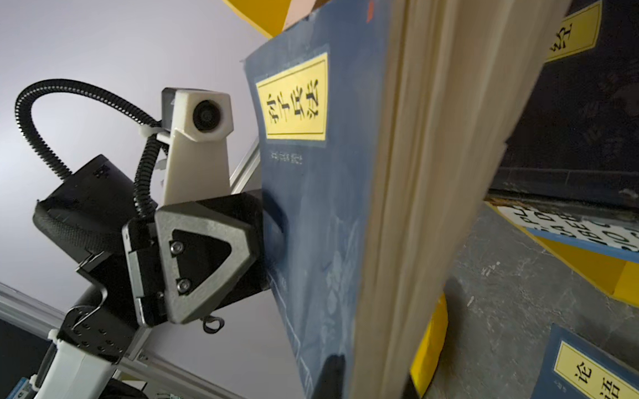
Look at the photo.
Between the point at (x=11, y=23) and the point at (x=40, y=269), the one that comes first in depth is the point at (x=11, y=23).
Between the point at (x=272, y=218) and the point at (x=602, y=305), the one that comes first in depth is the point at (x=272, y=218).
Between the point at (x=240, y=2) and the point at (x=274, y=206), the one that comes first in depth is the point at (x=274, y=206).
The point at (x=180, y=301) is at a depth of 232mm.
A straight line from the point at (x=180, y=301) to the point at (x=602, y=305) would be 412mm long.
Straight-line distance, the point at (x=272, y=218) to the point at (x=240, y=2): 161mm.
